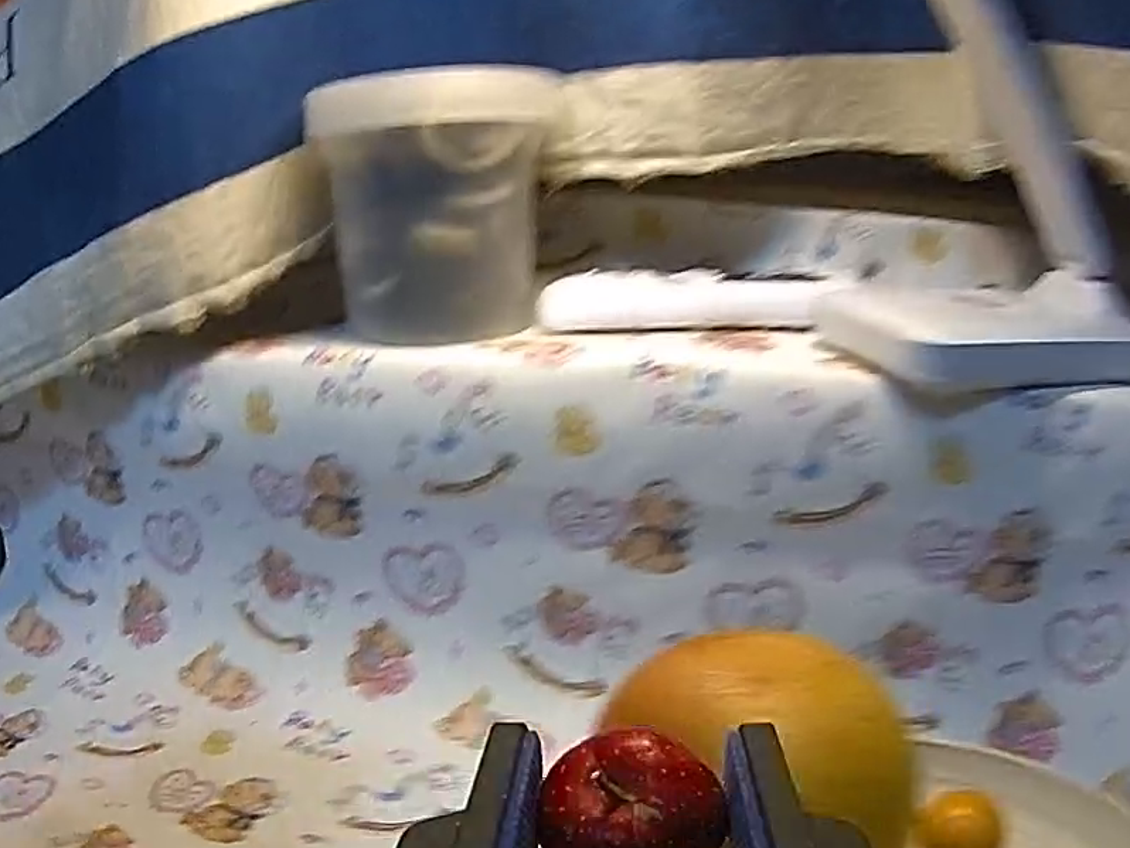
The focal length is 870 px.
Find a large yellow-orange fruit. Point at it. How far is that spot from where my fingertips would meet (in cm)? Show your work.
Where the fingertips would meet: pixel (640, 764), depth ≈ 12.9 cm
Large yellow-orange fruit: pixel (847, 748), depth ≈ 19.2 cm
Forward = object depth - fingertip depth = 19.2 - 12.9 = 6.3 cm
Right of the fingertips ≈ 4.9 cm
Down from the fingertips ≈ 1.5 cm
Distance = √(forward² + right² + down²) = √(6.3² + 4.9² + 1.5²) = 8.1 cm
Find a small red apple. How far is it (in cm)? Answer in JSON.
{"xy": [628, 806], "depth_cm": 11.2}
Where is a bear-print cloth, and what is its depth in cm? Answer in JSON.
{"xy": [281, 582], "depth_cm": 36.1}
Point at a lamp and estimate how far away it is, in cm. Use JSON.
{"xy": [1059, 333], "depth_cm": 27.7}
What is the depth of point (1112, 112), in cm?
24.6
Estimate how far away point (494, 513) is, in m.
0.33
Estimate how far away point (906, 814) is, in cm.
20.0
